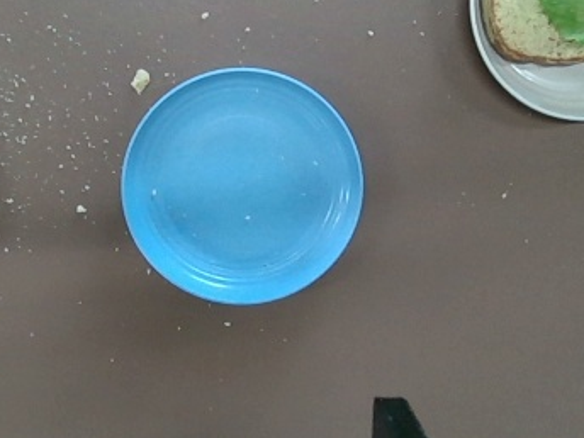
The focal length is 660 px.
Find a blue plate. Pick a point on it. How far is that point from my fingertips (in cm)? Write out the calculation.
Where the fingertips would meet: at (181, 412), depth: about 16.4 cm
Blue plate: at (241, 168), depth: about 55.5 cm
Forward = object depth - fingertip depth = 55.5 - 16.4 = 39.1 cm
Right of the fingertips: about 2.6 cm
Down from the fingertips: about -5.8 cm
Distance = sqrt(forward^2 + right^2 + down^2) = sqrt(39.1^2 + 2.6^2 + (-5.8)^2) = 39.6 cm
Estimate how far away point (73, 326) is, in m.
0.585
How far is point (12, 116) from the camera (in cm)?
55.4
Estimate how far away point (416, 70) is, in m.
0.546
